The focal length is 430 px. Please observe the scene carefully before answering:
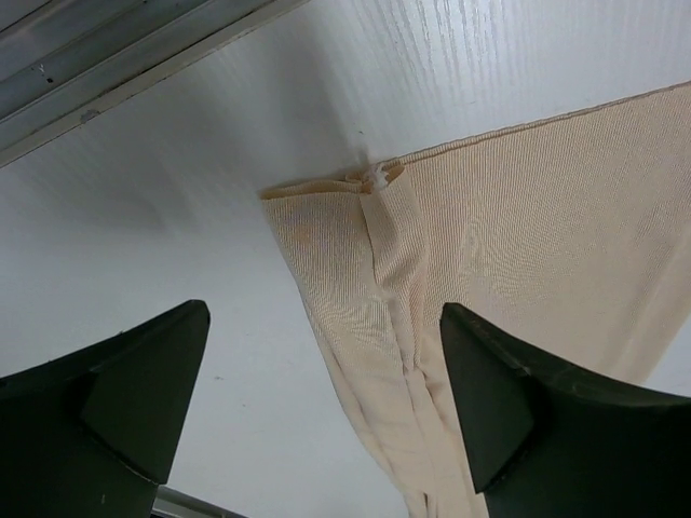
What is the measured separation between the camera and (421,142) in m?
0.161

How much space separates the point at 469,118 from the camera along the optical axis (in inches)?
6.15

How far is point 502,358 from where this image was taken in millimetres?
93

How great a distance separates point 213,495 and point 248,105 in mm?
375

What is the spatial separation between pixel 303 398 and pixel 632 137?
23.1cm

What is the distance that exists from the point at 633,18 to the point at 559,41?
0.079 ft

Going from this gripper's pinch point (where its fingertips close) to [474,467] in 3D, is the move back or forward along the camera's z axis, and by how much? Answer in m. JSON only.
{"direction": "back", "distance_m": 0.035}

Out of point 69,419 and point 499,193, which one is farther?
point 499,193

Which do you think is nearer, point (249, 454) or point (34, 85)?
point (34, 85)

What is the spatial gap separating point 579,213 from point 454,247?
6.1 centimetres

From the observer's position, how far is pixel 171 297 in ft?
0.654

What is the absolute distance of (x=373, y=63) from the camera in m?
0.138

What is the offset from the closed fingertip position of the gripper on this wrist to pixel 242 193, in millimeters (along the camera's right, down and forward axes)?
(-32, -44, 16)

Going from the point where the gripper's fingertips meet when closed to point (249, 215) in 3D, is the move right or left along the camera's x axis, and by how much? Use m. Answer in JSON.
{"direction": "left", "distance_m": 0.030}

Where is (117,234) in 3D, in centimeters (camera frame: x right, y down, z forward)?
(-8.9, -1.2, 17.1)

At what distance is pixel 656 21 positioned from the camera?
141 millimetres

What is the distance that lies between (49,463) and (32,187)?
4.66 inches

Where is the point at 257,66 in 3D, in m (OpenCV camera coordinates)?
(-0.025, -0.062, 0.134)

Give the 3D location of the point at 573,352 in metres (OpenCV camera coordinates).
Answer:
(0.163, 0.062, 0.290)

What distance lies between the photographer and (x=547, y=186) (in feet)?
0.604

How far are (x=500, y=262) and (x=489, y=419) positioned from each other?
0.128 meters

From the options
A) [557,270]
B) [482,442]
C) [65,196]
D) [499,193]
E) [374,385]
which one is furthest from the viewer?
[374,385]

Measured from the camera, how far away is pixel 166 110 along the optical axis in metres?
0.139

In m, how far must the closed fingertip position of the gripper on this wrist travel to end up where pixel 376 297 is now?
0.075

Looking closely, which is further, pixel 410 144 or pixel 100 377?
pixel 410 144

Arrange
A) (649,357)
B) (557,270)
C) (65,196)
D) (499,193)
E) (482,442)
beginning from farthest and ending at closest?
(649,357) → (557,270) → (499,193) → (65,196) → (482,442)

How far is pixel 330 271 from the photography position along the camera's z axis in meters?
0.202
